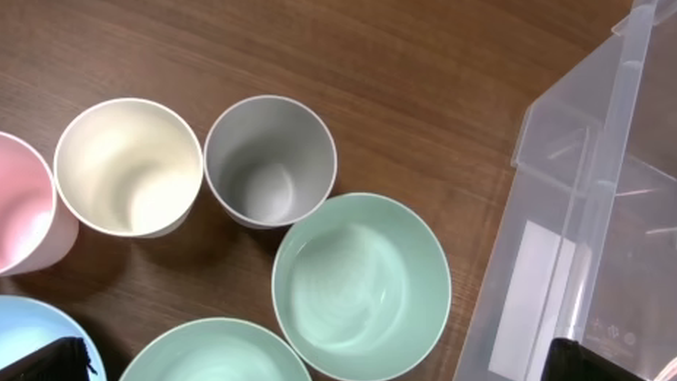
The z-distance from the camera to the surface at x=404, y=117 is 15 in.
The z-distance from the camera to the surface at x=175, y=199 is 13 in.
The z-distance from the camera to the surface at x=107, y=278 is 12 in.
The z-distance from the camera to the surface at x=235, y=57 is 15 in.
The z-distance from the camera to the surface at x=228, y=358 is 12 in.
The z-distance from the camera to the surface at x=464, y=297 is 14 in.
